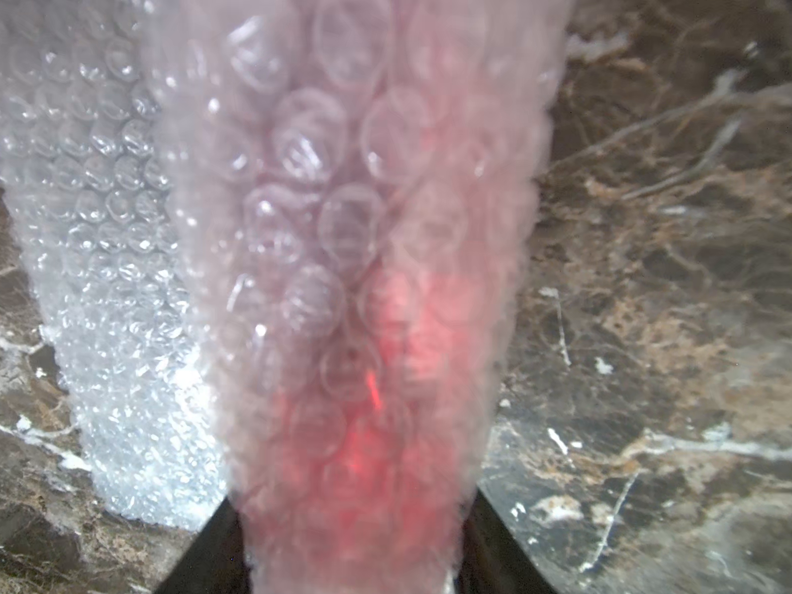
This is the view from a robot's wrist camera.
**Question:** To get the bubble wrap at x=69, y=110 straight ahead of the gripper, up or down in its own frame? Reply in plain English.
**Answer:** You'd move up.

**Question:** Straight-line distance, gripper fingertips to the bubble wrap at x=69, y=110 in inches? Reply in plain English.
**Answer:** 5.6 inches, roughly.

